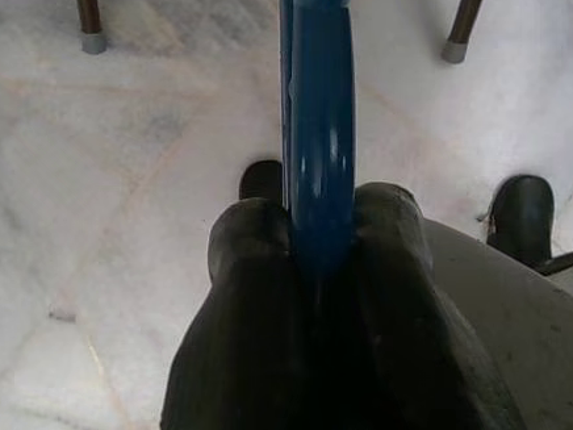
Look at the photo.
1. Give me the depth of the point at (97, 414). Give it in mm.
620 mm.
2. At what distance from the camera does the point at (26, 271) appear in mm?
596 mm.
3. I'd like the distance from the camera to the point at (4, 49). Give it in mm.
564 mm.
